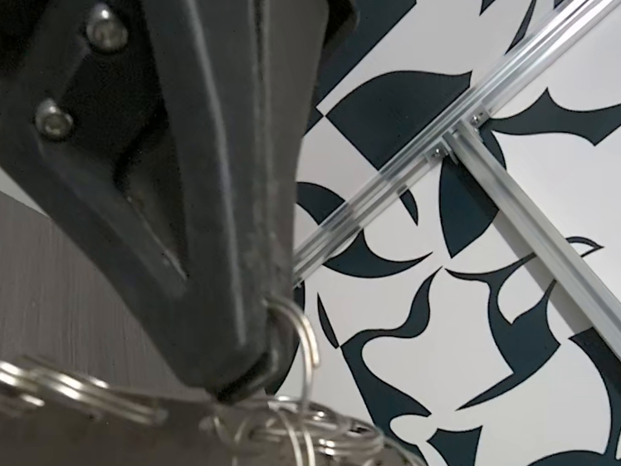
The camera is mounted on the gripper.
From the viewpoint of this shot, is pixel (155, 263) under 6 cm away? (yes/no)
no
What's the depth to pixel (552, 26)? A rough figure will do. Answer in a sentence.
From where the picture was taken, pixel (552, 26) is about 78 cm away.
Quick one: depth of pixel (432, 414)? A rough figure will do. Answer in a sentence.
From the viewpoint of this photo, pixel (432, 414) is 65 cm away.
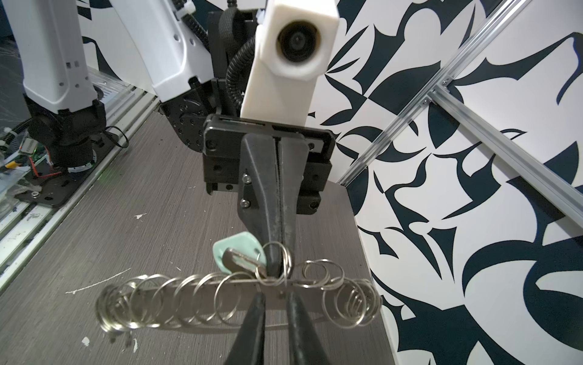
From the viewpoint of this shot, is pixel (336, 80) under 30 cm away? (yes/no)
no
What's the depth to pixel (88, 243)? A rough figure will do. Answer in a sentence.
From where the picture was taken, pixel (88, 243) is about 34 cm away.
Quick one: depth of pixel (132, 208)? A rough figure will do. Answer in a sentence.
From the viewpoint of this photo, pixel (132, 208) is 41 cm away.
